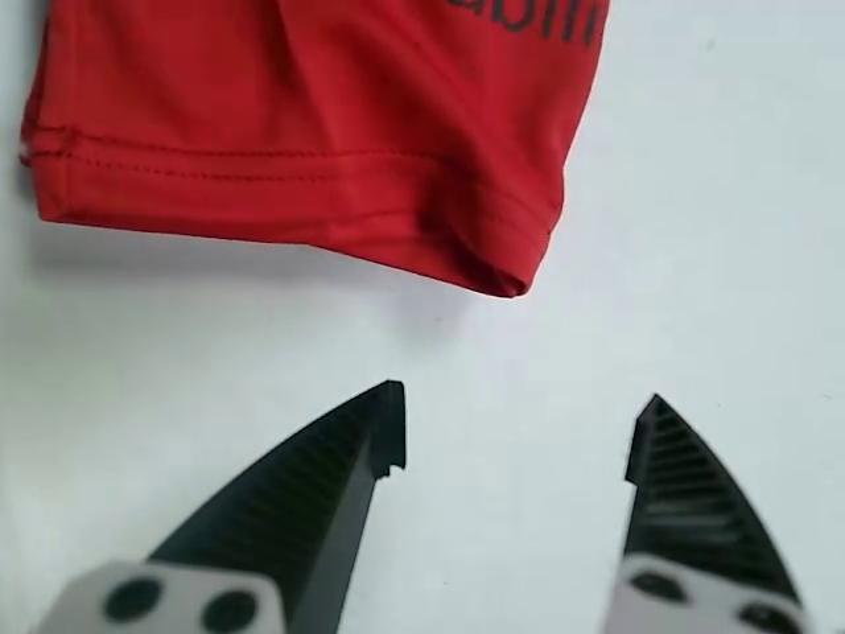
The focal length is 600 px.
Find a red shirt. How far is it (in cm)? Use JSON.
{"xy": [394, 132], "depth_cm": 15.0}
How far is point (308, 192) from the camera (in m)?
0.147
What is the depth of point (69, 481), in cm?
16.5
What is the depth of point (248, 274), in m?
0.171
